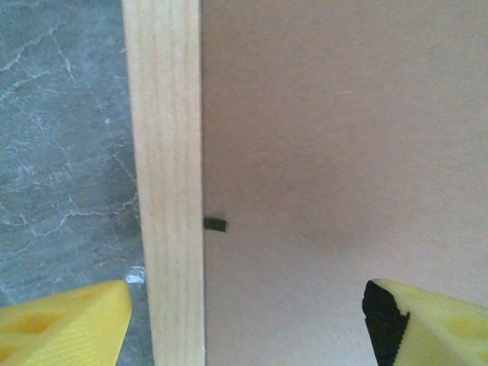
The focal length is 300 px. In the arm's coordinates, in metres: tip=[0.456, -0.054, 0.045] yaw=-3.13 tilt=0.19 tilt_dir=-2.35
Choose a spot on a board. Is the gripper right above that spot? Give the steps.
Board: at (342, 137)
Spot straight below the gripper: (235, 251)
Gap right in the image ≈ 0.040 m
Gap up in the image ≈ 0.044 m
Image right, in the arm's axes = (cos(yaw), sin(yaw)) = (cos(-3.13), sin(-3.13)) = (-1.000, -0.012)
Image up, in the arm's axes = (-sin(yaw), cos(yaw)) = (0.012, -1.000)
Move = gap right × image right + gap up × image up = 0.040 × (-1.000, -0.012) + 0.044 × (0.012, -1.000) = (-0.039, -0.044) m
Target = tip + move = (0.456, -0.054) + (-0.039, -0.044) = (0.417, -0.098) m
Distance to move = √((-0.039)² + (-0.044)²) = 0.059 m
Lined up (within 0.02 m)? 0.059 ≥ 0.02, so no
